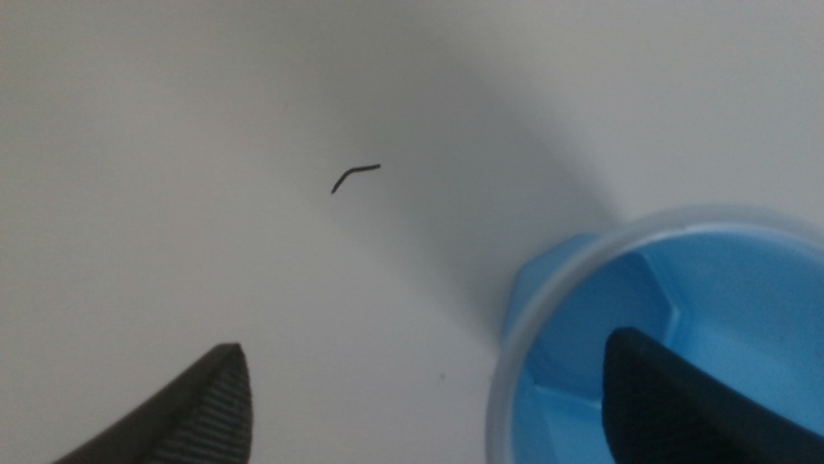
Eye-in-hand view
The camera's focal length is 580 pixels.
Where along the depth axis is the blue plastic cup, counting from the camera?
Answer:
about 16.4 cm
